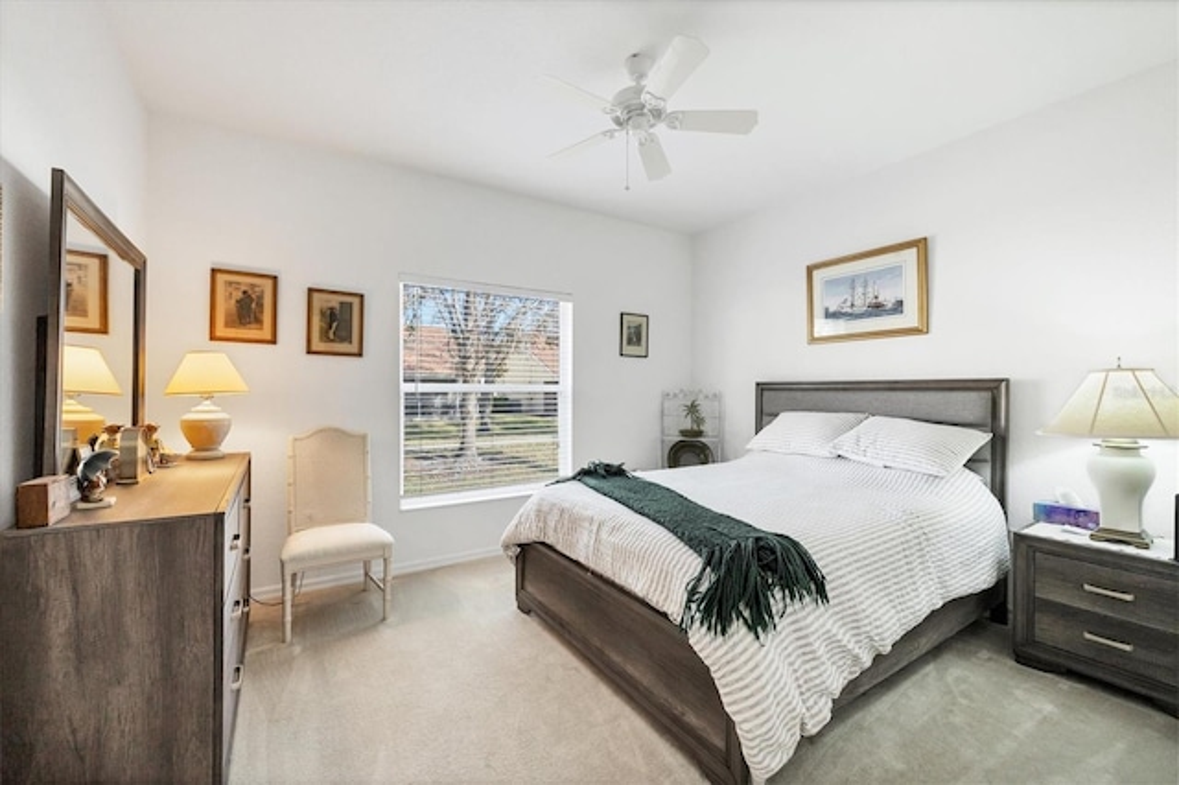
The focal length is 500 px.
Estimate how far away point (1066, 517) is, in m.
2.422
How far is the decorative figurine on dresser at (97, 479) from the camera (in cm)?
148.1
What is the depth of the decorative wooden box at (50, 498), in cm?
126.8
